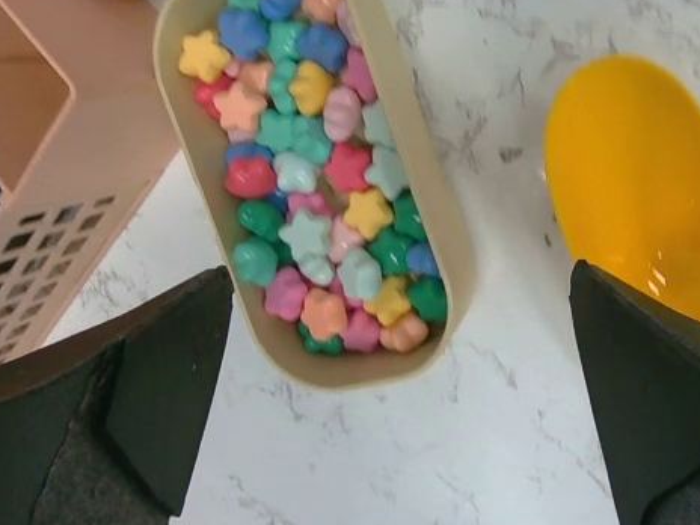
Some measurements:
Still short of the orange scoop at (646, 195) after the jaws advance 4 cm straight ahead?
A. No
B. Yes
B
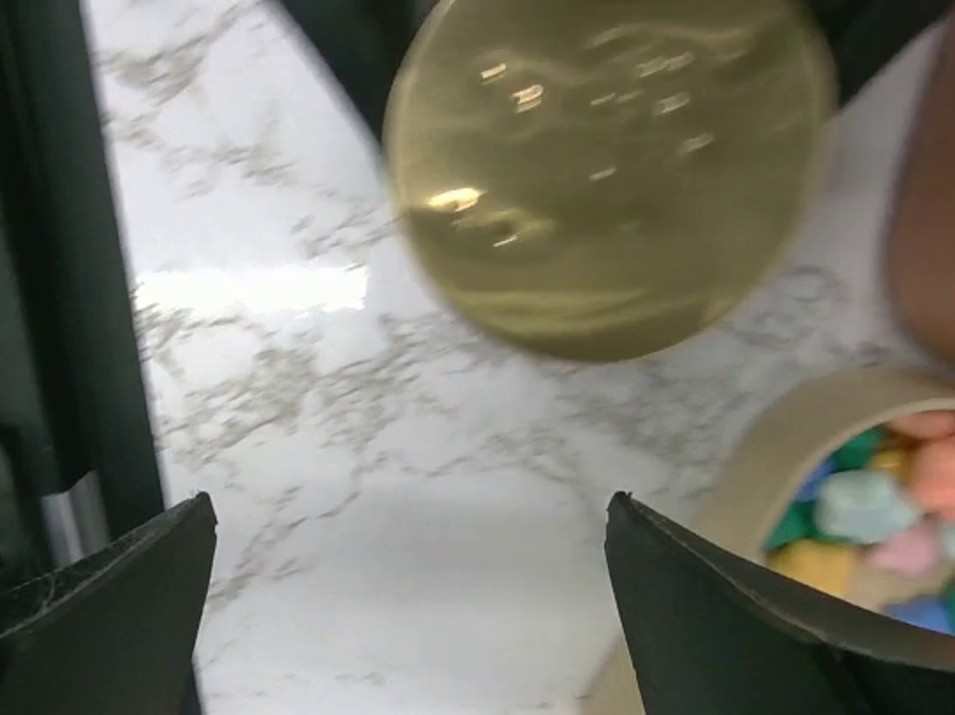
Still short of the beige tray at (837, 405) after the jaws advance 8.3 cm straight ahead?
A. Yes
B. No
B
